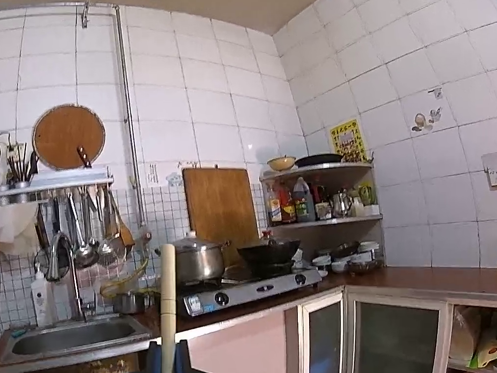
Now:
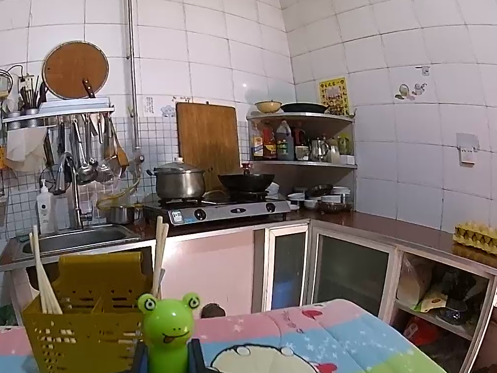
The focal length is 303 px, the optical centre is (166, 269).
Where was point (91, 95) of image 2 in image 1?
[88, 165]
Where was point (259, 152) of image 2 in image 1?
[277, 217]
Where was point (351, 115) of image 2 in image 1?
[369, 160]
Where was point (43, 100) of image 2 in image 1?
[34, 171]
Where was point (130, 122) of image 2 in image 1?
[133, 194]
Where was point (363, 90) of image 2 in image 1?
[377, 130]
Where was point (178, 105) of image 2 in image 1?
[185, 171]
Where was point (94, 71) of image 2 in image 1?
[90, 138]
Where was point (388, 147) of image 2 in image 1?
[413, 188]
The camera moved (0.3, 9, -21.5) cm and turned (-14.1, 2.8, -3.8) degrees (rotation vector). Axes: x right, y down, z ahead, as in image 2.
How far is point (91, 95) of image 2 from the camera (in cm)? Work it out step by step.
In image 1: (88, 165)
Lens distortion: too large to triangulate
Estimated depth ~ 142.3 cm
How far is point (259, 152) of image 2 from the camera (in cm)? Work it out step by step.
In image 1: (277, 217)
Lens distortion: too large to triangulate
Estimated depth ~ 186.7 cm
